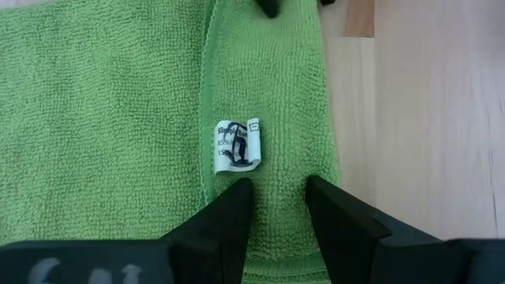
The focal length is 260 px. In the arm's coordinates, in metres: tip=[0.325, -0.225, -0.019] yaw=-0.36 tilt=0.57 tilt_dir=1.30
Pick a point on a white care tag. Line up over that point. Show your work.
White care tag: pixel (237, 145)
Where the gripper would land: (278, 189)
Gap right in the image ≈ -0.016 m
Gap up in the image ≈ 0.016 m
Image right, in the arm's axes = (cos(yaw), sin(yaw)) = (cos(-0.36), sin(-0.36)) = (0.936, -0.352)
Image up, in the arm's axes = (-sin(yaw), cos(yaw)) = (0.352, 0.936)
Move = gap right × image right + gap up × image up = -0.016 × (0.936, -0.352) + 0.016 × (0.352, 0.936) = (-0.009, 0.021) m
Goal = tip + move = (0.325, -0.225) + (-0.009, 0.021) = (0.316, -0.204) m
Length of the move = √((-0.009)² + 0.021²) = 0.023 m
Already lined up (within 0.02 m)? 0.023 ≥ 0.02, so no
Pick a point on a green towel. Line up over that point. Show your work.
Green towel: pixel (129, 71)
Where the gripper would land: (278, 189)
Gap right in the image ≈ -0.069 m
Gap up in the image ≈ 0.054 m
Image right, in the arm's axes = (cos(yaw), sin(yaw)) = (cos(-0.36), sin(-0.36)) = (0.936, -0.352)
Image up, in the arm's axes = (-sin(yaw), cos(yaw)) = (0.352, 0.936)
Move = gap right × image right + gap up × image up = -0.069 × (0.936, -0.352) + 0.054 × (0.352, 0.936) = (-0.046, 0.075) m
Goal = tip + move = (0.325, -0.225) + (-0.046, 0.075) = (0.279, -0.150) m
Length of the move = √((-0.046)² + 0.075²) = 0.088 m
Already lined up (within 0.02 m)? 0.088 ≥ 0.02, so no
